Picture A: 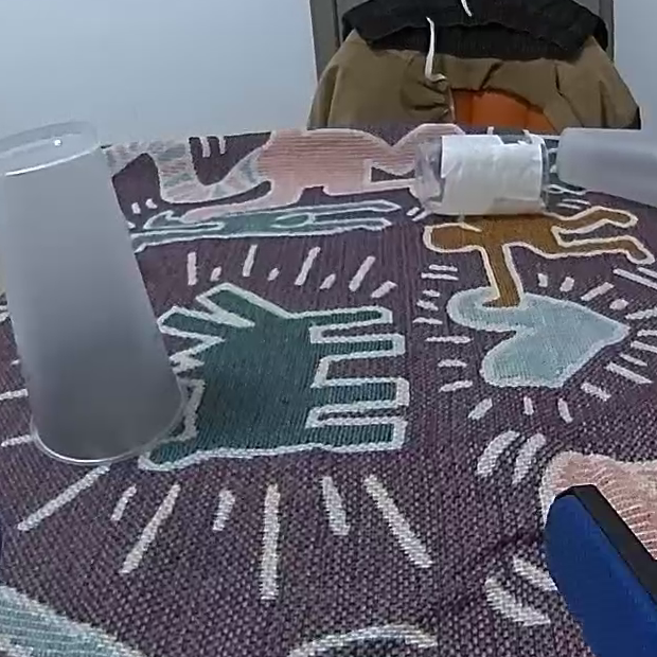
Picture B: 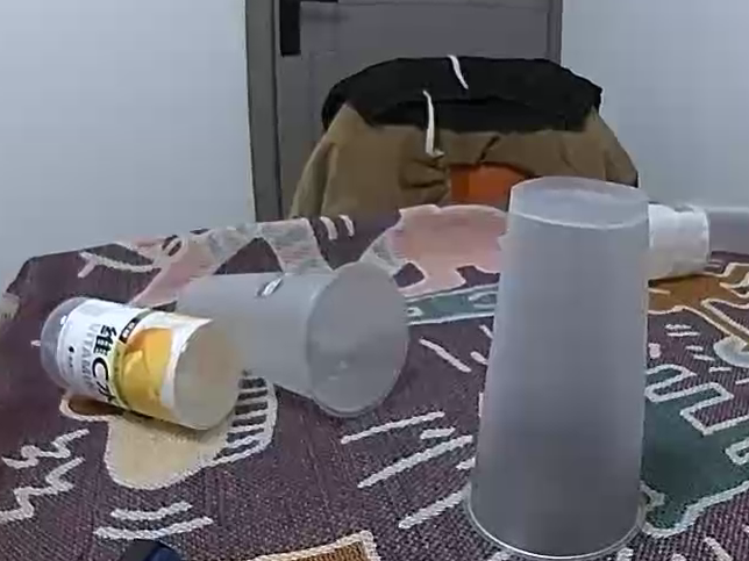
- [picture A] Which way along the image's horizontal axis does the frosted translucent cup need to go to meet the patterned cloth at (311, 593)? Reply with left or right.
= right
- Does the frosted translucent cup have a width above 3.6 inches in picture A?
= no
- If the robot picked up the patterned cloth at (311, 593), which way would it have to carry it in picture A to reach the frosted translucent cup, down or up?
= up
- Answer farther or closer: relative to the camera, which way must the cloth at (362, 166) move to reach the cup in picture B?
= closer
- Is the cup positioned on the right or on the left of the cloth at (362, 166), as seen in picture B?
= right
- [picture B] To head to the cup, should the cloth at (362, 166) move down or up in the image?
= down
